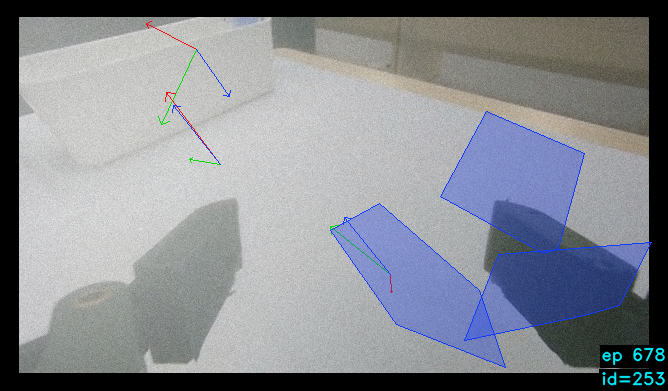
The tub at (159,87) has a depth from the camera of 0.336 m.
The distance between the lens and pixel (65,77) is 0.278 m.
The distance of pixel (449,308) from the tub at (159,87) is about 0.342 m.
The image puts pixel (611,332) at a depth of 0.066 m.
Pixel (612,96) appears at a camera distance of 1.665 m.
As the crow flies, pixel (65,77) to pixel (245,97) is 0.187 m.
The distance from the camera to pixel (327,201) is 0.280 m.
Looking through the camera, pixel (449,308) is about 0.201 m away.
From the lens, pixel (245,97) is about 0.422 m away.
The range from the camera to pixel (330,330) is 0.193 m.
